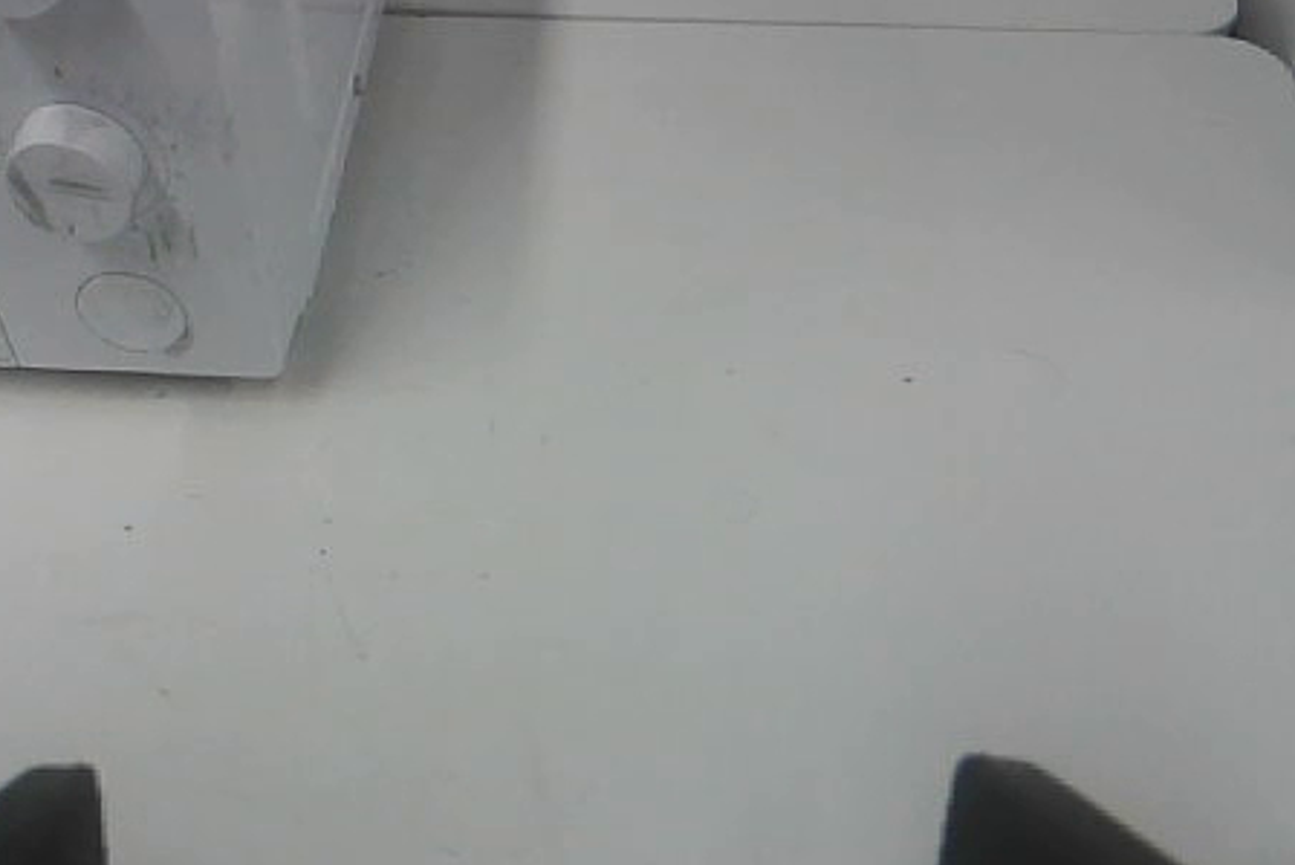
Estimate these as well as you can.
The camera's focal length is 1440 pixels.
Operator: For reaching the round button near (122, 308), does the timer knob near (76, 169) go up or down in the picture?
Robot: down
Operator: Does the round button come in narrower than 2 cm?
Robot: nope
